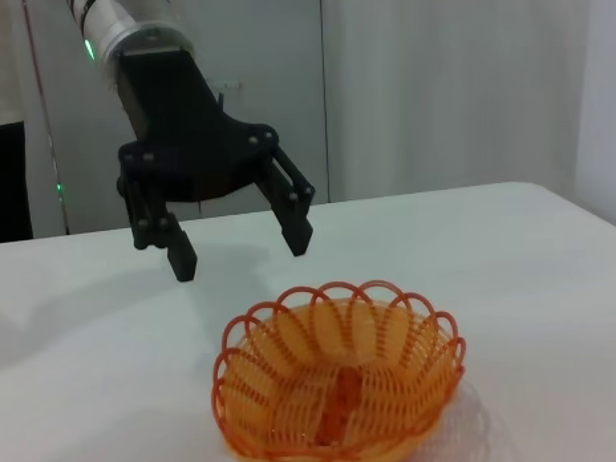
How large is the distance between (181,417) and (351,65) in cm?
117.8

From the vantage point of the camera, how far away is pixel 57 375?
22.01 inches

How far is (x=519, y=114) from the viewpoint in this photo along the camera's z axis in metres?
1.027

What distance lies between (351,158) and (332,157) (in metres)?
0.126

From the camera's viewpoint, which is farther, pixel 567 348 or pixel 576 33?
pixel 576 33

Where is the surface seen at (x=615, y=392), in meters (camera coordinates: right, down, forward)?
(0.200, 0.106, 0.538)

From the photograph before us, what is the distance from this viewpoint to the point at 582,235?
79.0 cm

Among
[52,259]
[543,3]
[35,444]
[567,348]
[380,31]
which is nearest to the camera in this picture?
[35,444]

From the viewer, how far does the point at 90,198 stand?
1.734 m

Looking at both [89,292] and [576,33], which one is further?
[576,33]

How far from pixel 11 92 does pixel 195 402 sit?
0.630 metres

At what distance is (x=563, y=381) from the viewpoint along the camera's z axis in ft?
1.805

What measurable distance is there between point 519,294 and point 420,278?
84mm

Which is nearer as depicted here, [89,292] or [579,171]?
[89,292]

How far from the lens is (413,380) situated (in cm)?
51.0

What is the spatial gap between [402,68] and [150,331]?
86.8 cm

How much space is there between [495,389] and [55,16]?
1.322 metres

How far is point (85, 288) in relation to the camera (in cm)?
68.9

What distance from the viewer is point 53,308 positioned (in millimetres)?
654

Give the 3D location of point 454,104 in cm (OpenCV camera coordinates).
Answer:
(21.5, -18.6, 119.6)

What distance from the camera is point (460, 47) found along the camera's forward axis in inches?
45.57

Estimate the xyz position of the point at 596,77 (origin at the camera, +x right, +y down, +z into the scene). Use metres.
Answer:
(0.295, -0.157, 0.845)

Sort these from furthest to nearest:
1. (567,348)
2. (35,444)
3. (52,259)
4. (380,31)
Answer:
(380,31) > (52,259) > (567,348) > (35,444)
